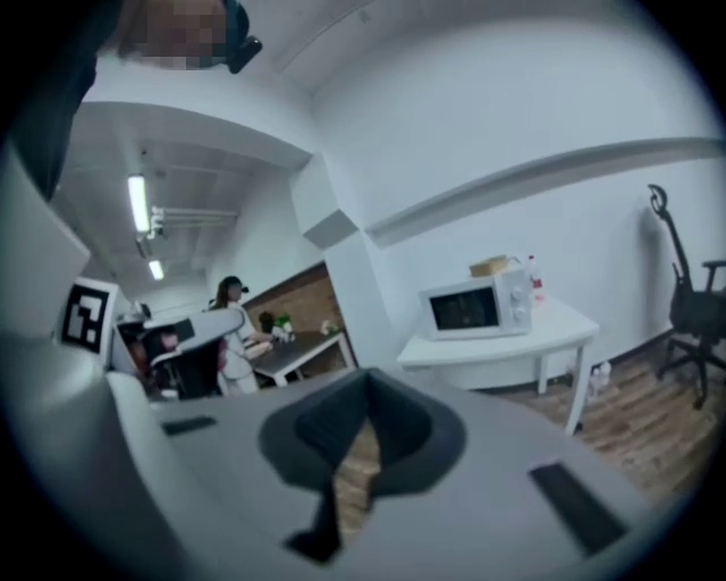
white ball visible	0.
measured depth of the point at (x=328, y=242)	130.3 cm.
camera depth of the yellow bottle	Yellow bottle not found.
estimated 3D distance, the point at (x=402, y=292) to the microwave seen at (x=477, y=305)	69.3 cm.
